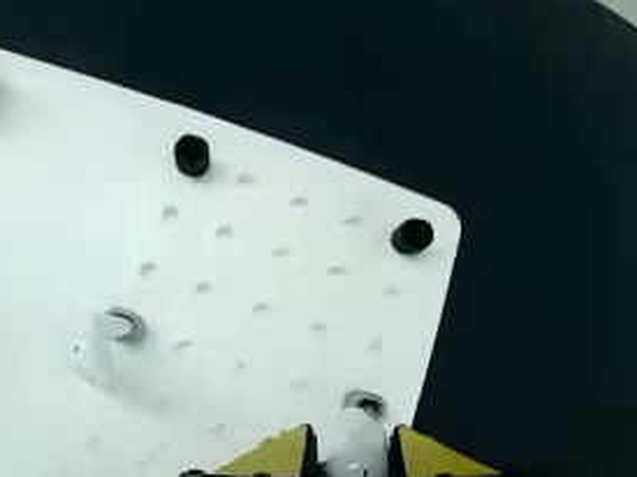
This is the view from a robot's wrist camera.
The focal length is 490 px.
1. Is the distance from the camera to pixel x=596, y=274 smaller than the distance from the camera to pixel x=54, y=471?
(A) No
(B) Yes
A
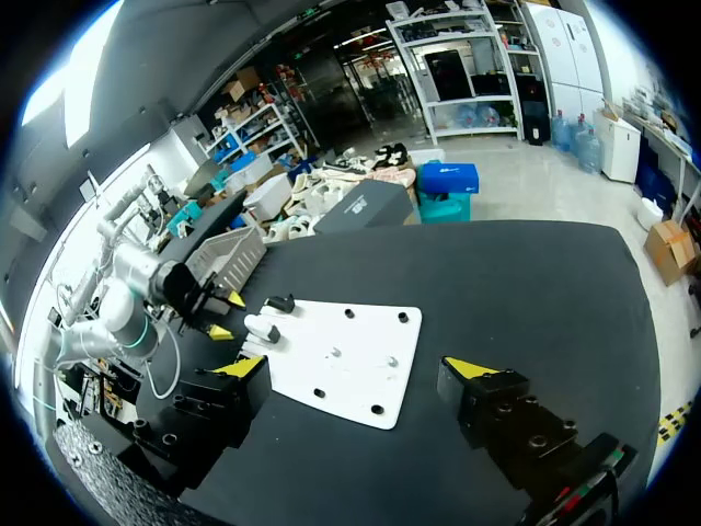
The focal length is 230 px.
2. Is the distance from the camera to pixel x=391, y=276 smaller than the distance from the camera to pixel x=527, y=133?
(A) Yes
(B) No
A
